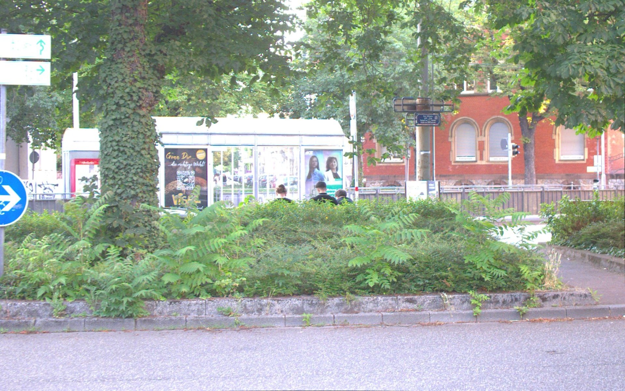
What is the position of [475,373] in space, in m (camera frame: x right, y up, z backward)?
(1.26, -1.37, -8.49)

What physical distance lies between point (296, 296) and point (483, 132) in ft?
184

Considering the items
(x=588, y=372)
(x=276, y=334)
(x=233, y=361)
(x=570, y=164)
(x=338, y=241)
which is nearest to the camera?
(x=588, y=372)

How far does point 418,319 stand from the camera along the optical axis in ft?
38.0

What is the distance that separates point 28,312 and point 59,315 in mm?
331

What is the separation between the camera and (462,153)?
67.0 meters

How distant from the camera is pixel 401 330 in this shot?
11219mm

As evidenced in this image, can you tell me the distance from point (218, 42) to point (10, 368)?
7043 millimetres

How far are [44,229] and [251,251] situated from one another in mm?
4813

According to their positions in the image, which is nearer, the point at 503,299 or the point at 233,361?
the point at 233,361

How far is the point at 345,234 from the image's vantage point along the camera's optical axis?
47.3 feet

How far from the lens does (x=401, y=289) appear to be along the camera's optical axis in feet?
39.3

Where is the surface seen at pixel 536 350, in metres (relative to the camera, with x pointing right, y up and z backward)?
(1.97, -1.37, -9.69)

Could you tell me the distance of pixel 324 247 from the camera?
13.3 meters

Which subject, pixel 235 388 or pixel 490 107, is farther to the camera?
pixel 490 107

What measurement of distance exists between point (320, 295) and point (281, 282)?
51 centimetres

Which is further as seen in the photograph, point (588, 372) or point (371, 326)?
point (371, 326)

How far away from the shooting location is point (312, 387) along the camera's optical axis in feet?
26.4

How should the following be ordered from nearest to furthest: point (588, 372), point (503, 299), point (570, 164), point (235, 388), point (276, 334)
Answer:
point (235, 388) < point (588, 372) < point (276, 334) < point (503, 299) < point (570, 164)

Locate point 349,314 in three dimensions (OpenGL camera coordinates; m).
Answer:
(0.41, -1.28, -11.66)

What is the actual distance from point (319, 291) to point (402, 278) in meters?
0.90

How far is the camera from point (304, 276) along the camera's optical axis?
38.6 feet

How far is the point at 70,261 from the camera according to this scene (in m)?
13.6
